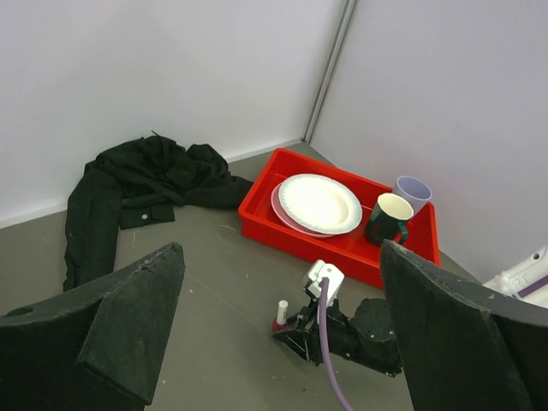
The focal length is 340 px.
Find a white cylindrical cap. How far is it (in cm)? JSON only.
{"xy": [282, 306], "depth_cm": 54.4}
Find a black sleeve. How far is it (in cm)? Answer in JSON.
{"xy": [94, 207], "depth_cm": 65.4}
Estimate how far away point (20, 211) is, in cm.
65.8
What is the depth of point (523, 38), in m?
0.636
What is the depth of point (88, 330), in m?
0.078
